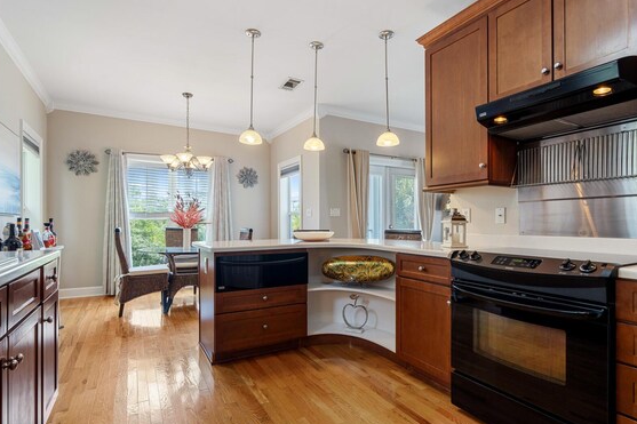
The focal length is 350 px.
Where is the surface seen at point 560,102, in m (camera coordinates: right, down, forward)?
(1.28, -0.58, 1.80)

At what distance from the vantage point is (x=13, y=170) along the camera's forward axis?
3625mm

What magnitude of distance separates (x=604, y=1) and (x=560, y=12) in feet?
0.67

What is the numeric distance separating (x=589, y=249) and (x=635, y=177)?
0.47 m

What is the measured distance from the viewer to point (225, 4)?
9.10ft

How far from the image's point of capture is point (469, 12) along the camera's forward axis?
7.83 feet

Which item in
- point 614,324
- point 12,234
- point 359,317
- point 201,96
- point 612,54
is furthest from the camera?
point 201,96

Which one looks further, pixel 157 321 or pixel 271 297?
pixel 157 321

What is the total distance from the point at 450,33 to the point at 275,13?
140cm

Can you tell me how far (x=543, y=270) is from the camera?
162 cm

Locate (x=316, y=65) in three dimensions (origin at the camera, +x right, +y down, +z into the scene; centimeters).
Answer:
(-2, -161, 386)

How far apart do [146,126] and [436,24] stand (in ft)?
15.4

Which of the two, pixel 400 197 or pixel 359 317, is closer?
pixel 359 317

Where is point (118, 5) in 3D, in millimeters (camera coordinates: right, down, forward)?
(-1568, -1627, 2819)

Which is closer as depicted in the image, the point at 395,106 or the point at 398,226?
the point at 395,106

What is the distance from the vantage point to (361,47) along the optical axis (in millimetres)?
3444

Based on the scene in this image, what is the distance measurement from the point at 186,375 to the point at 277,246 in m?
1.13

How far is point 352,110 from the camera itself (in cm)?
541

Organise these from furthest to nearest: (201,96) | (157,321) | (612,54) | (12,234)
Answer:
(201,96) → (157,321) → (12,234) → (612,54)

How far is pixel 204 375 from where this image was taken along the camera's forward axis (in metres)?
2.61

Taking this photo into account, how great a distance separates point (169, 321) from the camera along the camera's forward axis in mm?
4028

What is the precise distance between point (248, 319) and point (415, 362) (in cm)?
130

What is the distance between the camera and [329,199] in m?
5.28
